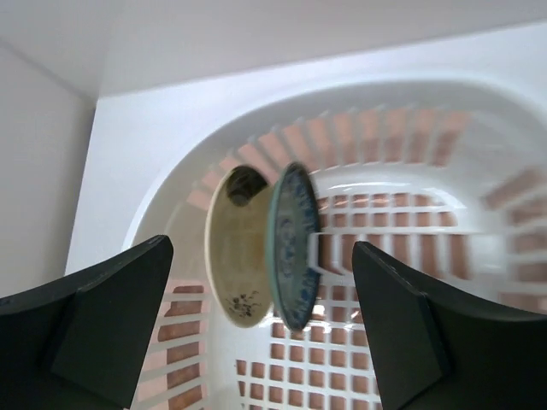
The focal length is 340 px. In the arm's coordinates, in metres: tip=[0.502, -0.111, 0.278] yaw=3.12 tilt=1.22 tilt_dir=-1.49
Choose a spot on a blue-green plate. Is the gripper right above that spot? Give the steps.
Blue-green plate: at (293, 213)
Spot straight below the gripper: (326, 289)
Gap right in the image ≈ -0.020 m
Gap up in the image ≈ 0.066 m
Image right, in the arm's axes = (cos(yaw), sin(yaw)) = (cos(3.12), sin(3.12)) = (-1.000, 0.022)
Image up, in the arm's axes = (-sin(yaw), cos(yaw)) = (-0.022, -1.000)
Move = gap right × image right + gap up × image up = -0.020 × (-1.000, 0.022) + 0.066 × (-0.022, -1.000) = (0.019, -0.066) m
Goal = tip + move = (0.502, -0.111) + (0.019, -0.066) = (0.521, -0.177) m
Length of the move = √(0.019² + (-0.066)²) = 0.069 m
Lined up (within 0.02 m)? 0.069 ≥ 0.02, so no
